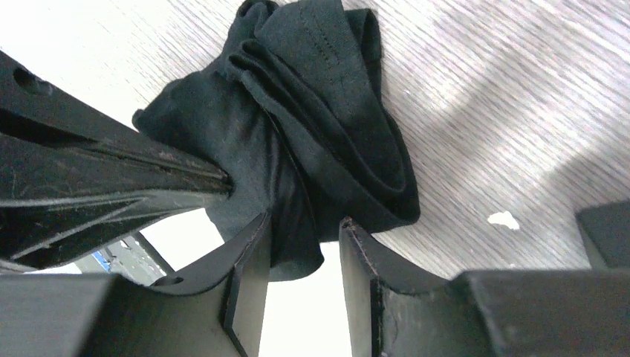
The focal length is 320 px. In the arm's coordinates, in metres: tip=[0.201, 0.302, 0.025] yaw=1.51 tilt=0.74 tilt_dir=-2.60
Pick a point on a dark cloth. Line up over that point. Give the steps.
Dark cloth: pixel (278, 114)
Spot straight below the gripper: (304, 221)
Error right in the picture: about -0.005 m
Error up in the picture: about 0.050 m
Picture right, in the arm's axes = (cos(yaw), sin(yaw)) = (cos(1.51), sin(1.51)) = (0.061, 0.998)
Picture up, in the arm's axes = (-sin(yaw), cos(yaw)) = (-0.998, 0.061)
Move = error right * picture right + error up * picture up = -0.005 * (0.061, 0.998) + 0.050 * (-0.998, 0.061) = (-0.050, -0.002) m
Target = tip + move = (0.201, 0.302) + (-0.050, -0.002) = (0.151, 0.300) m
Distance to move = sqrt((-0.050)^2 + (-0.002)^2) = 0.050 m
Already lined up (within 0.02 m)? 0.050 >= 0.02, so no
